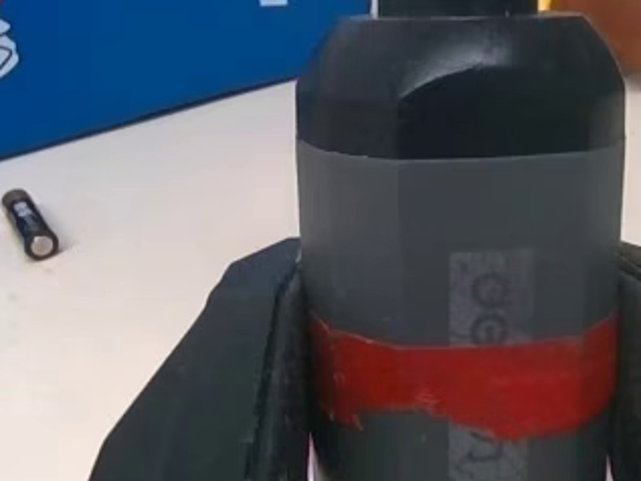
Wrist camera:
Operator: depth check: the electric screwdriver at pixel (x=462, y=312) vs the surface at (x=225, y=95), which is farther
Robot: the surface at (x=225, y=95)
Operator: Estimate the distance between the camera and the surface at (x=409, y=55).
Robot: approx. 7.2 cm
Operator: What is the distance between the camera and the surface at (x=466, y=57)?
Robot: approx. 7.0 cm
Operator: For this image, determine the depth of the surface at (x=352, y=443).
Robot: approx. 8.3 cm
Operator: Estimate the distance between the camera and the surface at (x=312, y=134).
Robot: approx. 7.9 cm
Operator: Is the surface at (x=526, y=382) at less than 10 cm from the camera? (Y/N)
Robot: Y
Operator: Where along the depth axis is the surface at (x=328, y=431), counting from the camera?
Robot: approx. 8.5 cm
Operator: Measure the surface at (x=409, y=55) to the electric screwdriver at pixel (x=462, y=312), straight line.
Robot: approx. 2.4 cm
